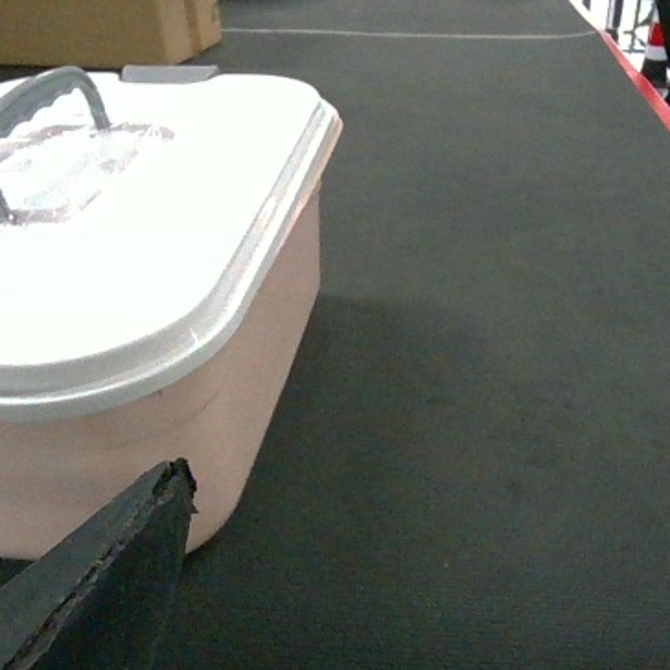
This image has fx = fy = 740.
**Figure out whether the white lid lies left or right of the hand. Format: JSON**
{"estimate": "left"}

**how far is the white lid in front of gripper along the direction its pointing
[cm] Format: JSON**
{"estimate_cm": 15.1}

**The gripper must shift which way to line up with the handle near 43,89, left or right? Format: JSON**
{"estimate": "left"}

